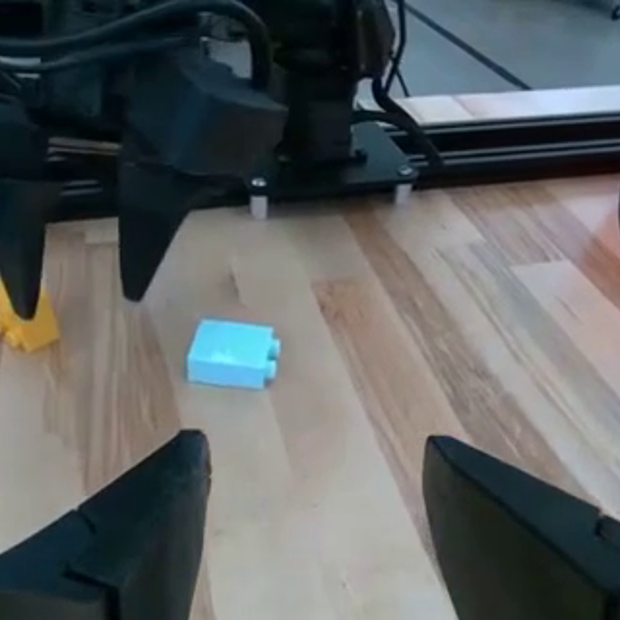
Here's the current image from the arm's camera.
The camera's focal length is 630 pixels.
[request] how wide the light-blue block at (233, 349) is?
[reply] About 4.4 centimetres.
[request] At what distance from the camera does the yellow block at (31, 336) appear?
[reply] Estimated at 33.0 centimetres.
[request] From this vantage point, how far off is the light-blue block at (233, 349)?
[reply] The camera is 31.8 centimetres from the light-blue block at (233, 349).
